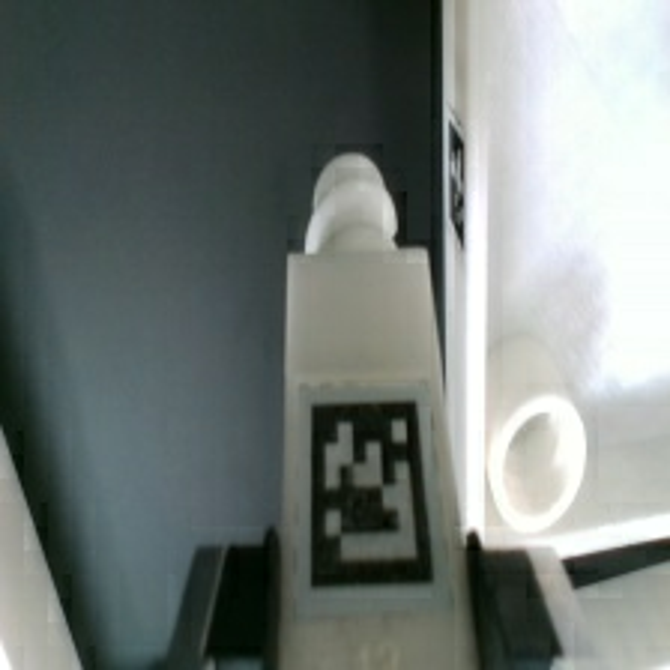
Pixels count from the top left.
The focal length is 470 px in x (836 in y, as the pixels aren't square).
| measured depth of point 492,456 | 17.0 cm. |
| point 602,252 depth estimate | 17.8 cm. |
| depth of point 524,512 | 17.6 cm. |
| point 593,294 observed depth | 18.2 cm. |
